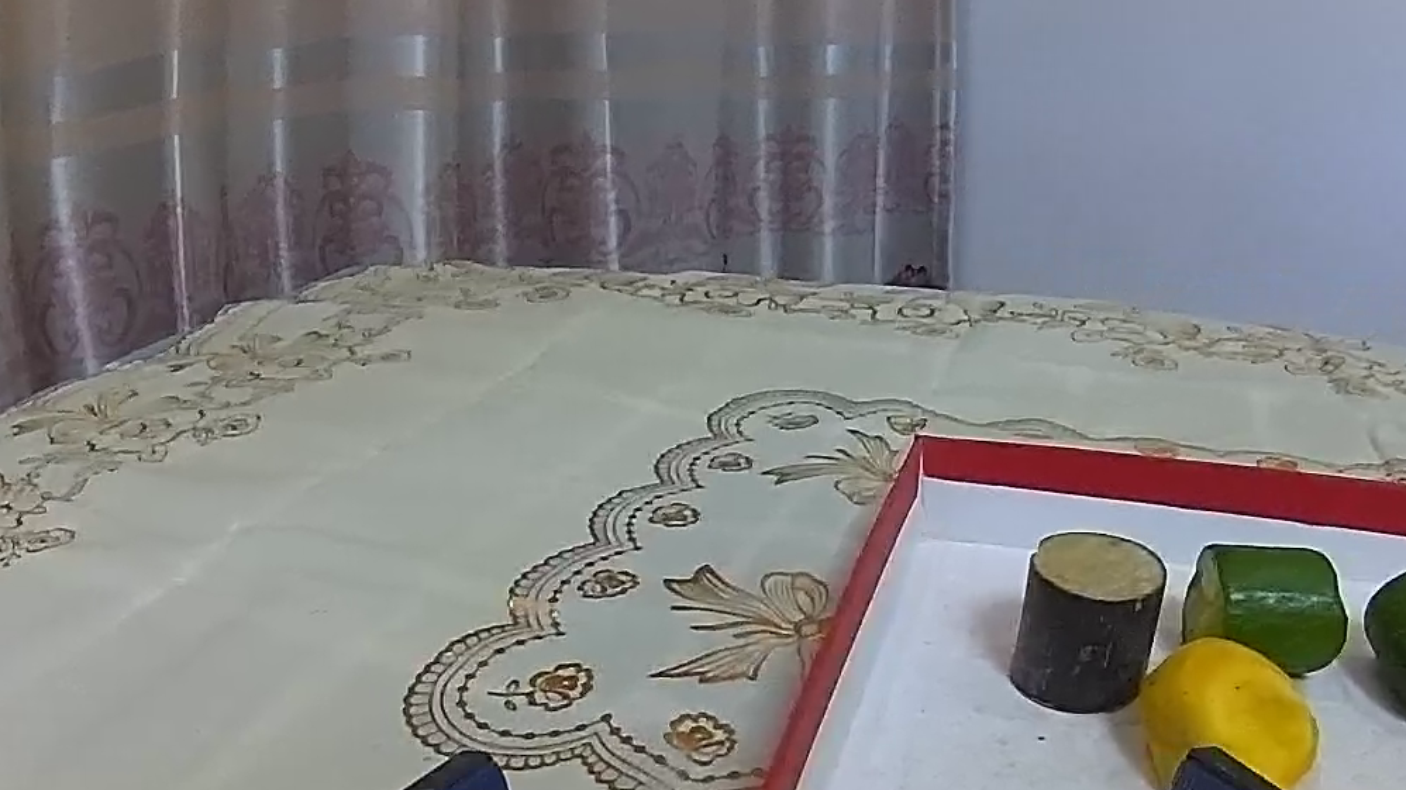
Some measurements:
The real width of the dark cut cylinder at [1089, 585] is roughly 3.3 cm.
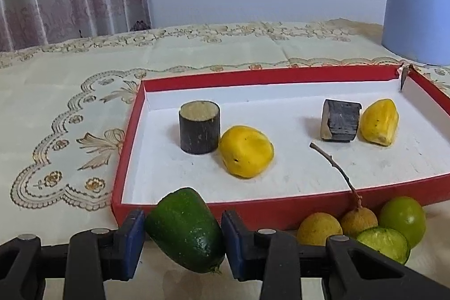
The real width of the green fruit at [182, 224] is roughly 2.5 cm.
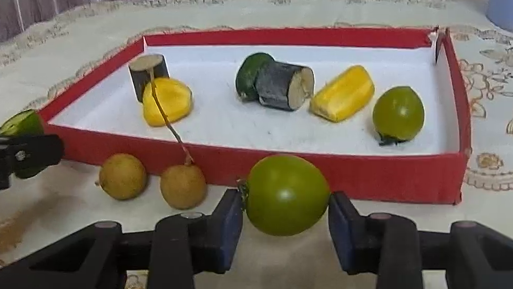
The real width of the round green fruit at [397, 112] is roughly 3.5 cm.
